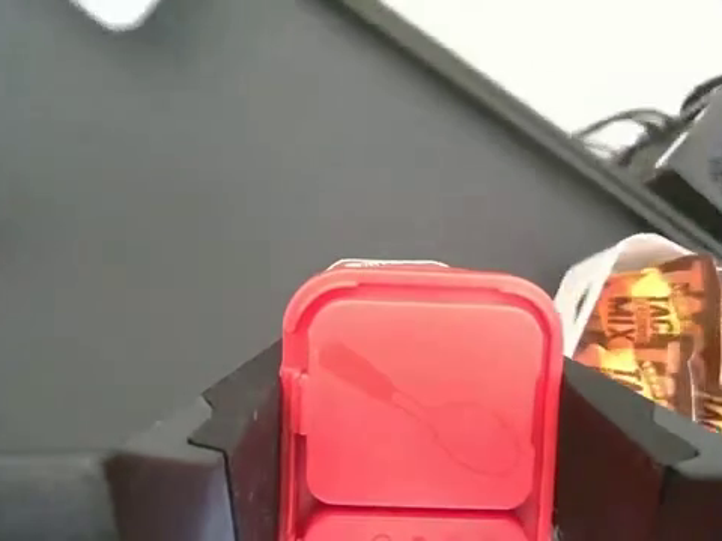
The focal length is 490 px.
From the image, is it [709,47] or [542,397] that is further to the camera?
[709,47]

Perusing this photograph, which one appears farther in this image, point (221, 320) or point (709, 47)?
point (709, 47)

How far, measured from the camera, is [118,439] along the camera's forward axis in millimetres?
375

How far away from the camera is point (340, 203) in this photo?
0.398 meters

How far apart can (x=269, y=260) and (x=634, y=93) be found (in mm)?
1265

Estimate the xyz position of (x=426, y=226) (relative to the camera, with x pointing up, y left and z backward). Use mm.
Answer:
(36, -53, -398)

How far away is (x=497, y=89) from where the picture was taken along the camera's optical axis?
393 mm

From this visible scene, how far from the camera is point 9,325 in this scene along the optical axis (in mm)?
381

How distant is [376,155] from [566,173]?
0.160 meters

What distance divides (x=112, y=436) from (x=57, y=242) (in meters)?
0.158

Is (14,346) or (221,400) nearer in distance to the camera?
(221,400)

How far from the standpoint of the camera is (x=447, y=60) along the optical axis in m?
0.398

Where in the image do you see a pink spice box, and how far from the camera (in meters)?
(420, 397), 0.080 meters

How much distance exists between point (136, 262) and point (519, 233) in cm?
31.0

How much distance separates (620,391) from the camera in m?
0.075

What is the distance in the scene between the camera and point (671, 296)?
0.305 m

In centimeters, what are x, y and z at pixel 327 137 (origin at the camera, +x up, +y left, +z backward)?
(11.0, 2.8, -40.3)

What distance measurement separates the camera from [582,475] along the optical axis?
74 mm
